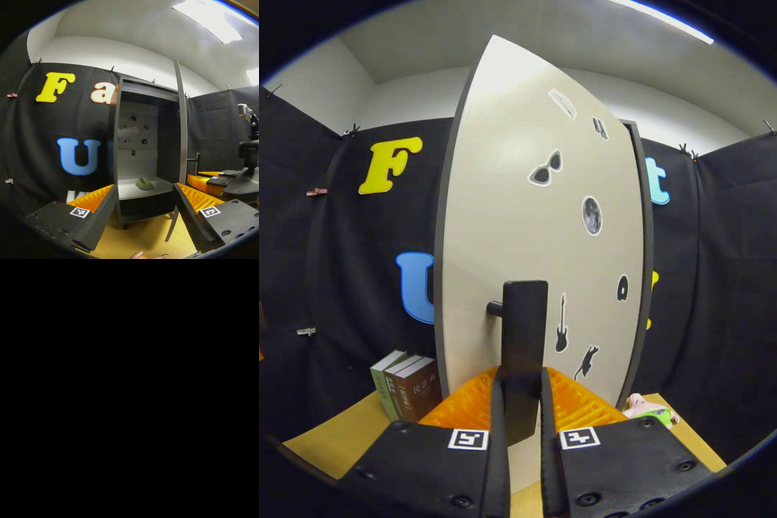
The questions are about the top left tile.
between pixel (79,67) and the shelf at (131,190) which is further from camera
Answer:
pixel (79,67)
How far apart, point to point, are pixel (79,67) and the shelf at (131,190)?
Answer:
~1186 mm
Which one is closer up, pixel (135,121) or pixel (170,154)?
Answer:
Pixel (170,154), it seems.
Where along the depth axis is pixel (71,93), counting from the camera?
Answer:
Maybe 824 mm.
